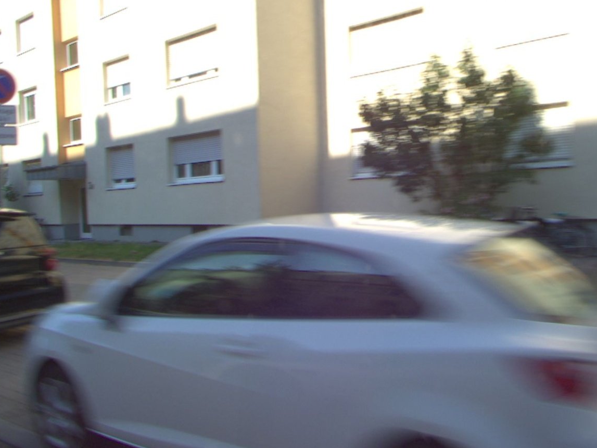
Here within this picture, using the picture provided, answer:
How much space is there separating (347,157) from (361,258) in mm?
12544

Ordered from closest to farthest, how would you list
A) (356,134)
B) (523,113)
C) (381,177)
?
(523,113), (381,177), (356,134)

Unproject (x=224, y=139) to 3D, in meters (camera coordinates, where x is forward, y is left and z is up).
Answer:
(14.17, 1.97, 2.19)

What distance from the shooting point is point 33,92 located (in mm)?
22231

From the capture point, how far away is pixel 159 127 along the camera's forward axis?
53.1ft

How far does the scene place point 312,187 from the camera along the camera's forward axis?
14.9 m

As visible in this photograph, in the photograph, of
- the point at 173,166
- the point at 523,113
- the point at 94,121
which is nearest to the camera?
the point at 523,113

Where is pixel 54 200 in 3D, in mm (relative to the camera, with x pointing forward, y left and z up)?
(20929, 9395, 862)

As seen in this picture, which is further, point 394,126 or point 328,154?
point 328,154

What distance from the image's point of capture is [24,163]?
888 inches

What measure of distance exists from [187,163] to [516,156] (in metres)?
9.35

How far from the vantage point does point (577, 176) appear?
1052 cm

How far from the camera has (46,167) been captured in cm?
1871

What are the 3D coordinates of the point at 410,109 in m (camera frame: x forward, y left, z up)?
(11.27, -2.53, 2.46)

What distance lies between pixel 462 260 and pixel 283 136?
1224cm

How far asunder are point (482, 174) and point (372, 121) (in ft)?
10.5

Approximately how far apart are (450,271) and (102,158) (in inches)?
713

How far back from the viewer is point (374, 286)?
3.06m

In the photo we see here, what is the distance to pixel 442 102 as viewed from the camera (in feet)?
30.6

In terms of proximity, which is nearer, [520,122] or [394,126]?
[520,122]

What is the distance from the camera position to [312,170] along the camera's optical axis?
49.0ft

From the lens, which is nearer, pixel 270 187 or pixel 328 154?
pixel 270 187

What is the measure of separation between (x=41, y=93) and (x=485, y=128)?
18260 mm
